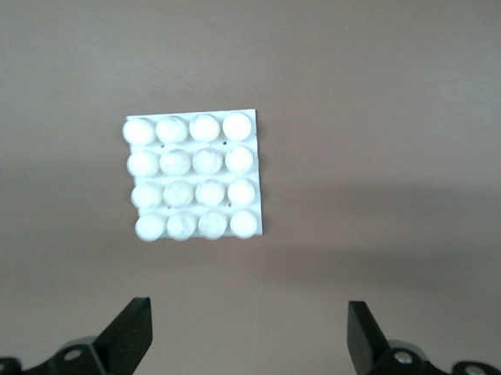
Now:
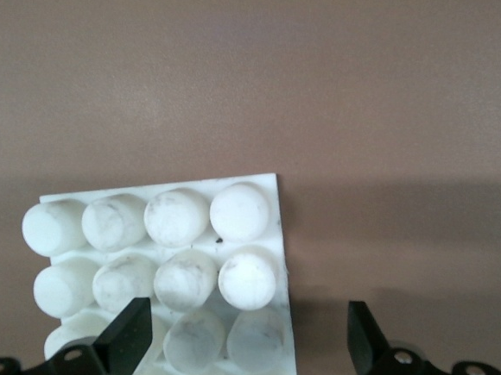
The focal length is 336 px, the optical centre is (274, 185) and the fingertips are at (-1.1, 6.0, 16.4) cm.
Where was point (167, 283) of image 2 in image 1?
[200, 160]
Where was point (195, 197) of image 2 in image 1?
[215, 118]
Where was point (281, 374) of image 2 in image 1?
[253, 212]
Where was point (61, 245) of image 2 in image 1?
[145, 140]
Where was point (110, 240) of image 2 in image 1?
[172, 137]
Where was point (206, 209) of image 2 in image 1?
[220, 124]
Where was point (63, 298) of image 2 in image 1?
[143, 168]
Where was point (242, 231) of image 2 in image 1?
[238, 134]
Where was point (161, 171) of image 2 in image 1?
[194, 105]
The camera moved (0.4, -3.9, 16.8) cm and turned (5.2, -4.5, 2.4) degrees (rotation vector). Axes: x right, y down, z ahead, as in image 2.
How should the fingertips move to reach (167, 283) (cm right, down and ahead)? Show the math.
Match in image 1: (200, 160)
Lens distortion: small
Corrected for the turn = (200, 160) rotated by (-5.2, 4.5, -2.4) degrees = (227, 193)
Disparity in y = 193 - 283 = -90 px
Pixels from centre = 193 - 185 = 8 px
Depth = (focal length × move down - pixels from centre × move ahead) / disparity = (336 × (-3.9) - 8 × 16.8) / (-90) = (-1310.4 - 134.4) / (-90) = -1444.8 / (-90) = 16.1 cm
Right of the camera = (x - centre x) × depth / focal length = (167 - 274) × 16.1 / 336 = -5.1 cm
Down from the camera = (y - centre y) × depth / focal length = (283 - 185) × 16.1 / 336 = 4.7 cm
Offset = (right, down, depth) - fingertips = (-5.1, 4.7, 16.1) - (-1.1, 6.0, 16.4) = (-4.0, -1.3, -0.3) cm
Between the fingers? maybe
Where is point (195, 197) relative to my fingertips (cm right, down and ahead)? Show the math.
Match in image 1: (215, 118)
Lens distortion: small
Corrected for the turn = (215, 118) rotated by (-5.2, 4.5, -2.4) degrees = (240, 152)
Disparity in x = 240 - 195 = 45 px
Pixels from centre = 240 - 274 = -34 px
Depth = (focal length × move right - pixels from centre × move ahead) / disparity = (336 × 0.4 - (-34) × 16.8) / 45 = (134.4 - (-571.2)) / 45 = 705.6 / 45 = 15.7 cm
Right of the camera = (x - centre x) × depth / focal length = (195 - 274) × 15.7 / 336 = -3.7 cm
Down from the camera = (y - centre y) × depth / focal length = (197 - 185) × 15.7 / 336 = 0.6 cm
Offset = (right, down, depth) - fingertips = (-3.7, 0.6, 15.7) - (-1.1, 6.0, 16.4) = (-2.6, -5.4, -0.7) cm
Between the fingers? no
